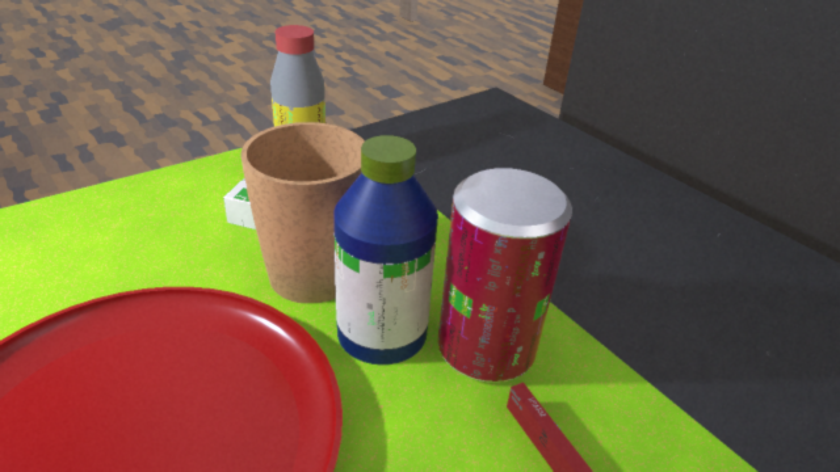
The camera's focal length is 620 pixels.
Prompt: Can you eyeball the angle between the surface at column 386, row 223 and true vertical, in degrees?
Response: 32

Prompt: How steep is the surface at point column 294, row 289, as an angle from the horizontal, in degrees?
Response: 83

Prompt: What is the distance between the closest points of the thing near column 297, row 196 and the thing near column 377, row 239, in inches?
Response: 0.3

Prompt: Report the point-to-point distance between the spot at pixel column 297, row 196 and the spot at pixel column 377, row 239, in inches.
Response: 2.6

